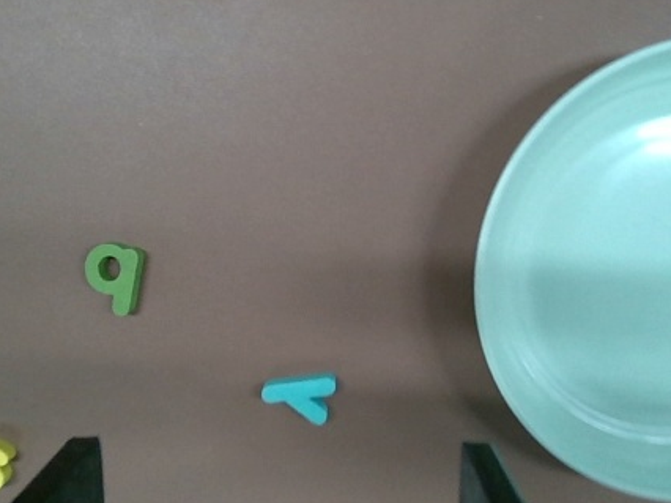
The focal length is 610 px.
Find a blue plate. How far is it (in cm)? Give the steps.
Position in the image: (649, 283)
Edges: (651, 48), (651, 497)
Size in pixels = 497 − 48 = 449 px
True size ≈ 19.3 cm
Depth = focal length × true size ÷ size in pixels = 610 × 19.3 ÷ 449 = 26.2 cm
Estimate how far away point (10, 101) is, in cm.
28.0
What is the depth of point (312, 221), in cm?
28.2
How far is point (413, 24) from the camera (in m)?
0.268
